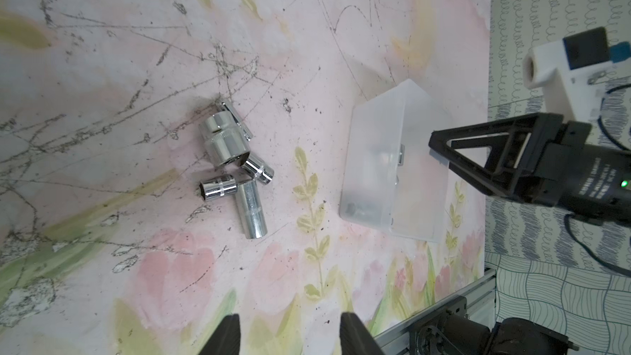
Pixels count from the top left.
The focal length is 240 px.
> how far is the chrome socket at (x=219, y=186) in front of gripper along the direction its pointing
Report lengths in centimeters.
Along where the gripper points, the separation between its tips and the chrome socket at (x=219, y=186) is 10.5 centimeters.
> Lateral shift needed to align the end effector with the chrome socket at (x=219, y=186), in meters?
For the fingers to line up with the chrome socket at (x=219, y=186), the hand should shift 0.054 meters left.
